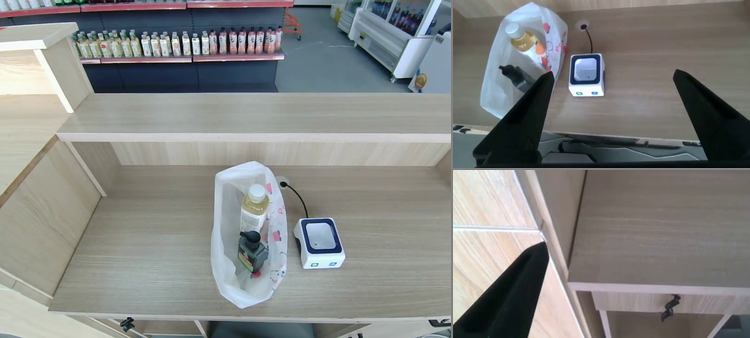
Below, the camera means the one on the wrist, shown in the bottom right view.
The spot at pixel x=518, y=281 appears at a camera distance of 10.4 cm.
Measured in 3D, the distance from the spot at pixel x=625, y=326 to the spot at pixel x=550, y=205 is 73.5 cm.
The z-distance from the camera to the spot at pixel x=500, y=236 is 37.6 cm.
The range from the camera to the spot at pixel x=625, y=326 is 100.4 cm.
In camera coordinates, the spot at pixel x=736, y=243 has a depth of 46.2 cm.
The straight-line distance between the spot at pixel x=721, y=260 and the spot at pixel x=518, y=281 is 41.0 cm.
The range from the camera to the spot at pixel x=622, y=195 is 54.2 cm.
